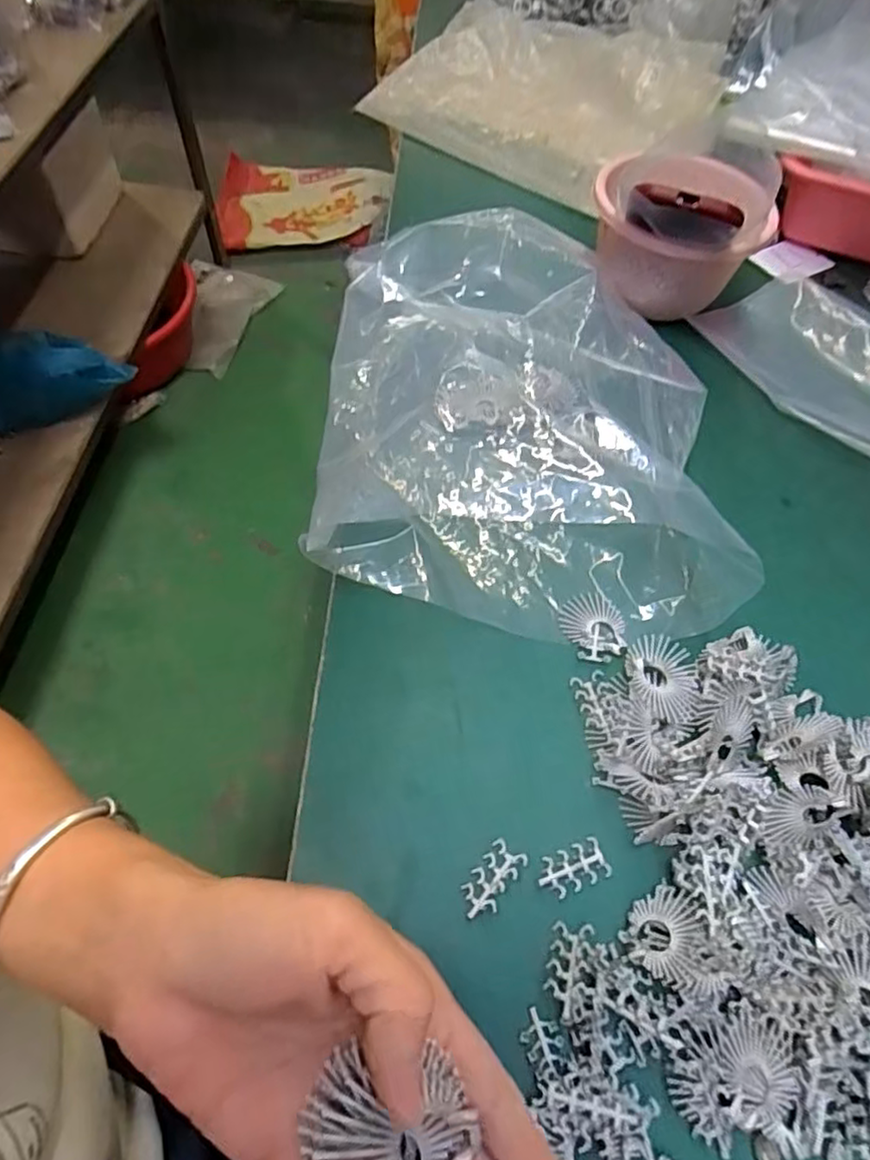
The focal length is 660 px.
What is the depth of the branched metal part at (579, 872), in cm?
34.0
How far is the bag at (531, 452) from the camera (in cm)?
45.6
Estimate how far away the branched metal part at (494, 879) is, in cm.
33.3
